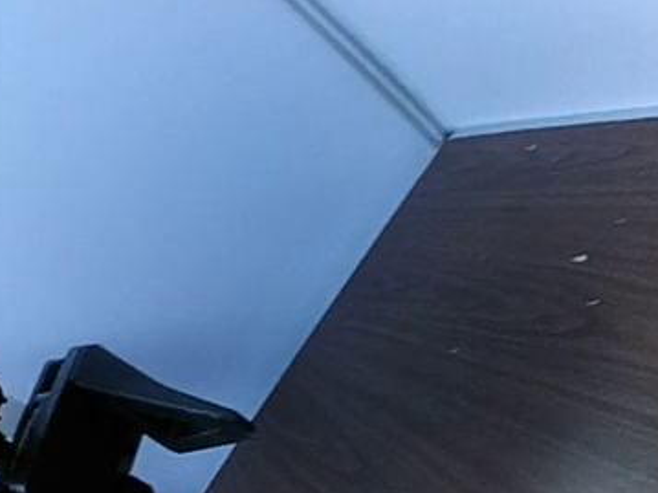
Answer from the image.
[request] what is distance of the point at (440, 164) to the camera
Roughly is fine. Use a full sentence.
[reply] The z-distance from the camera to the point at (440, 164) is 83 cm.
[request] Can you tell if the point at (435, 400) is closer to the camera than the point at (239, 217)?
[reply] Yep.
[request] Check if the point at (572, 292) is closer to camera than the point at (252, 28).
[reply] Yep.
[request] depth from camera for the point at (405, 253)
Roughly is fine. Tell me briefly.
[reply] The camera depth at the point at (405, 253) is 74 cm.
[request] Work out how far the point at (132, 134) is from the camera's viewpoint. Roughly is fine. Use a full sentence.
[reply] The point at (132, 134) appears at a camera distance of 74 cm.
